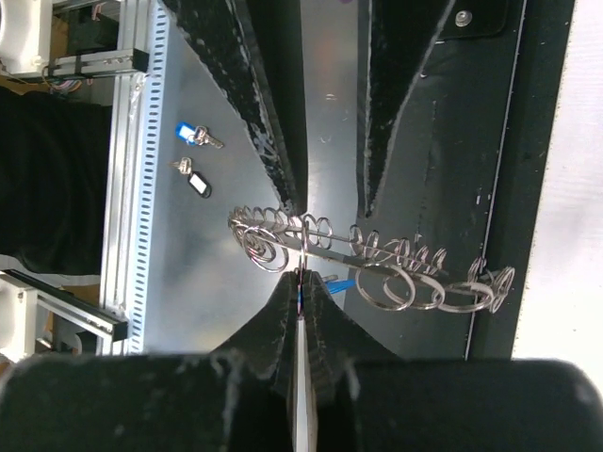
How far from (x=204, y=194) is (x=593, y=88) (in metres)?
0.435

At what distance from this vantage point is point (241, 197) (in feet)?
1.701

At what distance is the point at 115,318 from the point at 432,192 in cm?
54.5

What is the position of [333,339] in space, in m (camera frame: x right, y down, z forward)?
(0.007, 0.023, 0.083)

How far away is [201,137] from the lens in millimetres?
551

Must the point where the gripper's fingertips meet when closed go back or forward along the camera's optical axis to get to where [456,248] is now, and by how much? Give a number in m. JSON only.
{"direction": "forward", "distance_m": 0.229}

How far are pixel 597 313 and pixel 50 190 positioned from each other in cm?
90.9

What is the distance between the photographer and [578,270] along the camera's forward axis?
325 mm

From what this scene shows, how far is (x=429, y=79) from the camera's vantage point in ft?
1.270

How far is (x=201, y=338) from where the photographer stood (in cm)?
57.0

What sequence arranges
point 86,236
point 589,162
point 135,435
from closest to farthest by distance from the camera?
point 135,435
point 589,162
point 86,236

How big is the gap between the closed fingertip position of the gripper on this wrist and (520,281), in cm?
27.8

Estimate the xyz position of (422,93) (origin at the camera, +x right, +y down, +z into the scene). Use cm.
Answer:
(11.7, -12.7, 39.0)

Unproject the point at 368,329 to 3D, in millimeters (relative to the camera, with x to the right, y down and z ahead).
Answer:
(71, 109, 429)

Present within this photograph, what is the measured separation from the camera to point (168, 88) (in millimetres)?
590

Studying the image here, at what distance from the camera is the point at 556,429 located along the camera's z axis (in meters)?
0.029

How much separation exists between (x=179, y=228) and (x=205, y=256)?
2.57 inches

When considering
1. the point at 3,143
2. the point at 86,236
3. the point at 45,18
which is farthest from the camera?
the point at 86,236

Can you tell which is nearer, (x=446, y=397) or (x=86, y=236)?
(x=446, y=397)

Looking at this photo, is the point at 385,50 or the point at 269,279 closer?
the point at 385,50

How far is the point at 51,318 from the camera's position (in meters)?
0.788

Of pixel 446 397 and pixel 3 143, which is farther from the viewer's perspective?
pixel 3 143

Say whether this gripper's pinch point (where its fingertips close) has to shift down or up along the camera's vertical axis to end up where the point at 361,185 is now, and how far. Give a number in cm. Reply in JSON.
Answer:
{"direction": "up", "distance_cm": 3.0}

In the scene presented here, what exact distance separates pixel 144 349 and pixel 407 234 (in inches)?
18.21

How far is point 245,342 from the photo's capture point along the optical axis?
3.26 inches

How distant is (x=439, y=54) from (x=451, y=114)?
5.9cm

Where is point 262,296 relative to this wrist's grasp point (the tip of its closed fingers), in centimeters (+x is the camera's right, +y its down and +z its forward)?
(-4.9, 6.8, 35.7)
